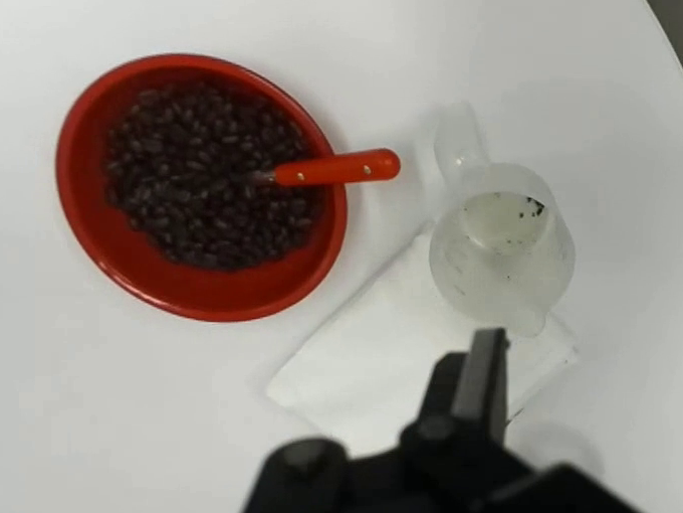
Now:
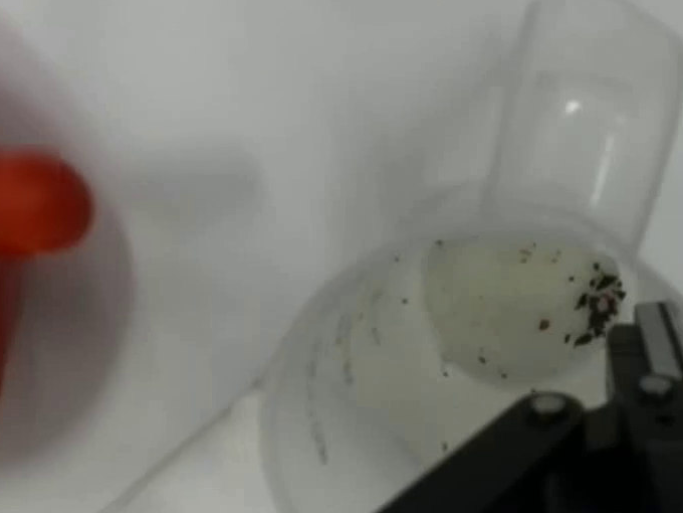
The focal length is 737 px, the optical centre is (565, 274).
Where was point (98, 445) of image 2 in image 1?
[346, 270]
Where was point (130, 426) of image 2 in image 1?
[359, 261]
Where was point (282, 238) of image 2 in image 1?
[424, 170]
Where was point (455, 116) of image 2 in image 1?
[494, 112]
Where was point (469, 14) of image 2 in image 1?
[497, 70]
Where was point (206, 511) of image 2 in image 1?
[395, 297]
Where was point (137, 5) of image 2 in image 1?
[360, 78]
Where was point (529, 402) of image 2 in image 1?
on the gripper
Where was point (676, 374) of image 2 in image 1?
on the gripper
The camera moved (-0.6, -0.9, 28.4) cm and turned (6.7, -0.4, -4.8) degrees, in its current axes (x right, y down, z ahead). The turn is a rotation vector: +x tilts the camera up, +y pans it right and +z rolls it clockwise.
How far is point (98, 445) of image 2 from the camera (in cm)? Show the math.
In image 1: (346, 270)
Lens distortion: small
Without the rotation = (346, 270) rotated by (-6.7, 0.4, 4.8) degrees = (348, 338)
Parallax in x = 348 - 98 = 250 px
Pixels from centre = 348 - 565 = -217 px
Depth = (focal length · move right - pixels from centre · move ahead) / parallax = (737 · (-0.6) - (-217) · 28.4) / 250 = (-442.2 - (-6162.8)) / 250 = 5720.6 / 250 = 22.9 cm
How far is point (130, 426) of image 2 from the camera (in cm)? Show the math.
In image 1: (359, 261)
Lens distortion: small
Without the rotation = (359, 261) rotated by (-6.7, 0.4, 4.8) degrees = (362, 330)
Parallax in x = 362 - 130 = 232 px
Pixels from centre = 362 - 565 = -203 px
Depth = (focal length · move right - pixels from centre · move ahead) / parallax = (737 · (-0.6) - (-203) · 28.4) / 232 = (-442.2 - (-5765.2)) / 232 = 5323 / 232 = 22.9 cm
